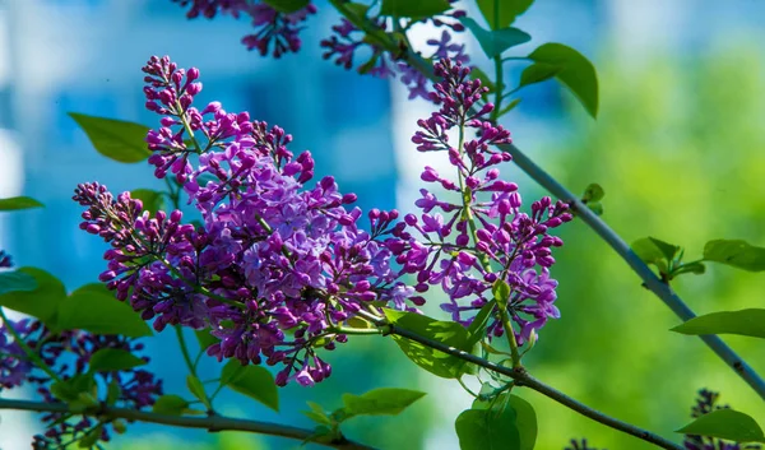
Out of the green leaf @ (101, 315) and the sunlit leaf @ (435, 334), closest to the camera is the sunlit leaf.
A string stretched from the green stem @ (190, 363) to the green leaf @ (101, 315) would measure 45 millimetres.
